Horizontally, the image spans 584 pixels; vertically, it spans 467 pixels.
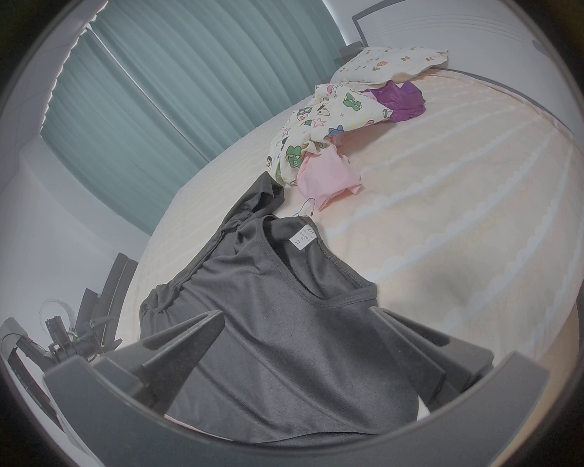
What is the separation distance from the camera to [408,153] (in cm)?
21.1

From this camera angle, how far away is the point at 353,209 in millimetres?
208

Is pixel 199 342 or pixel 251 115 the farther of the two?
pixel 251 115

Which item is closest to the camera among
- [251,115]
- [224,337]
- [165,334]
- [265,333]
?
[165,334]

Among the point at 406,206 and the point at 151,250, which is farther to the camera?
the point at 151,250

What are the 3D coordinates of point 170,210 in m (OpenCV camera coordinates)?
(-0.852, -0.164, 0.930)

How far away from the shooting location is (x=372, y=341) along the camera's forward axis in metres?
0.111

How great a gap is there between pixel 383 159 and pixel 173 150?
1836mm

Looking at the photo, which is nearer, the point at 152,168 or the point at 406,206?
the point at 406,206

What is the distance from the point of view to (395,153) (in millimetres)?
226

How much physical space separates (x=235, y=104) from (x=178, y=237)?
1294 mm

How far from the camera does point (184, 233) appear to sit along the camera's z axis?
49.8 centimetres

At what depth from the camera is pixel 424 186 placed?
0.552ft

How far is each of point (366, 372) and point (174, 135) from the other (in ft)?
6.275

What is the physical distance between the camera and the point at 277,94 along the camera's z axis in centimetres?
109.6

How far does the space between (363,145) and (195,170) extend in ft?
5.743

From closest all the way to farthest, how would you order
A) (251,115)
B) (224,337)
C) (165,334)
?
1. (165,334)
2. (224,337)
3. (251,115)

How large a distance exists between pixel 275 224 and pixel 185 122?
1.650m

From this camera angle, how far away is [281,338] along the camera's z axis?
0.155 metres

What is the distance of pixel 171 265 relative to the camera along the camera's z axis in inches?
16.46

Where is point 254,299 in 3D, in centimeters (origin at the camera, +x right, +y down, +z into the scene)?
(-5.2, 8.8, 20.2)

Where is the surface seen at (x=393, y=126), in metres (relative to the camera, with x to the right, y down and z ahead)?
(0.226, -0.239, 0.270)

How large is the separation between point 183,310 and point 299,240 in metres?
0.284
